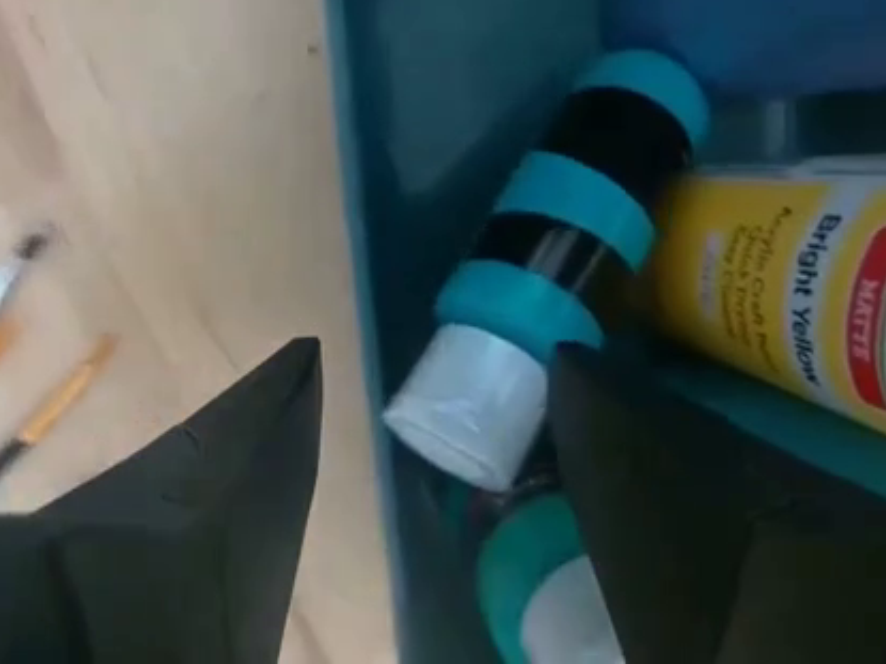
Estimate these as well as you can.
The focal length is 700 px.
Q: What planar nudge makes the fingers point straight at the yellow bottle seen at (867, 312)?
A: 5.9 cm right and 1.7 cm up to line up with the yellow bottle seen at (867, 312).
Q: How far left or right should I steer the arm to line up with the teal white-capped bottle seen at (547, 291)?
A: Roughly 2.0 cm right for the teal white-capped bottle seen at (547, 291).
Q: What's the depth of the teal white-capped bottle seen at (547, 291) in this frame?
A: Close to 12.9 cm.
